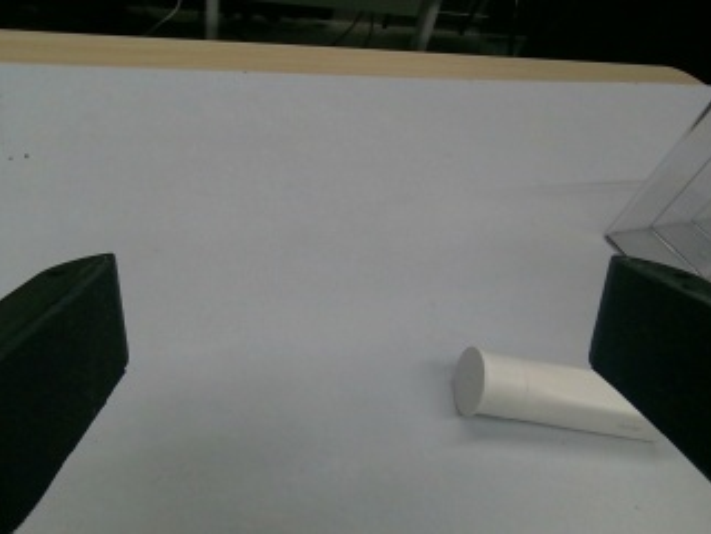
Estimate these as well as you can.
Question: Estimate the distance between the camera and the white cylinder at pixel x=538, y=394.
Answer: Approx. 195 mm.

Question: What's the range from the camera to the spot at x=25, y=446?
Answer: Approx. 61 mm.

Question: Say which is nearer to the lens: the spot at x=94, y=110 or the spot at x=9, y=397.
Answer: The spot at x=9, y=397.

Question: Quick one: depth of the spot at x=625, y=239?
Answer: Approx. 300 mm.

